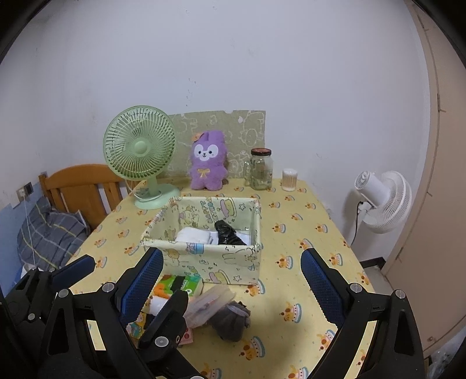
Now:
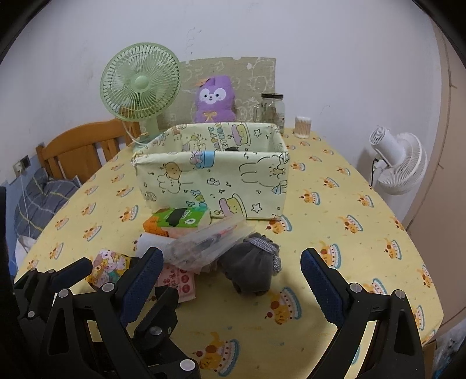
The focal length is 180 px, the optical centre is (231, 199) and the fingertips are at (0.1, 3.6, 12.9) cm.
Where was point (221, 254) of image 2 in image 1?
[209, 317]
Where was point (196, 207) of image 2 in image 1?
[192, 276]
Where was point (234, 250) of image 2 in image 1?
[218, 314]
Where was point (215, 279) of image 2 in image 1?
[206, 329]
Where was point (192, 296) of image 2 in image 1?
[191, 340]
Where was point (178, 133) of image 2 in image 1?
[175, 204]
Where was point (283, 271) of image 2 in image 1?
[253, 325]
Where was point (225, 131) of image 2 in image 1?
[214, 204]
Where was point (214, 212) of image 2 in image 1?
[205, 279]
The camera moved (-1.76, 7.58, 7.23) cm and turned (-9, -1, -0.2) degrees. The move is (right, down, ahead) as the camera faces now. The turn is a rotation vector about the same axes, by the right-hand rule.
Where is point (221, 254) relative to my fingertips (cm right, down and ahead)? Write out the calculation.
Match in image 1: (209, 317)
Lens distortion: too large to triangulate
Depth: about 14.6 cm
Right of the camera: about -0.9 cm
Down from the camera: about 4.6 cm
Offset = (right, down, depth) - fingertips = (-0.9, 4.6, 14.6) - (0.1, 3.6, 12.9) = (-1.0, 1.0, 1.7) cm
Would closing now pinch that exact spot? maybe
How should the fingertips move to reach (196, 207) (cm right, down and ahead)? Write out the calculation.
Match in image 1: (192, 276)
Lens distortion: too large to triangulate
Depth: about 22.8 cm
Right of the camera = (x - centre x) * depth / focal length = (196 - 231) * 22.8 / 180 = -4.4 cm
Down from the camera = (y - centre y) * depth / focal length = (207 - 199) * 22.8 / 180 = 1.0 cm
Offset = (right, down, depth) - fingertips = (-4.4, 1.0, 22.8) - (0.1, 3.6, 12.9) = (-4.5, -2.6, 9.9) cm
Would closing now pinch that exact spot? no
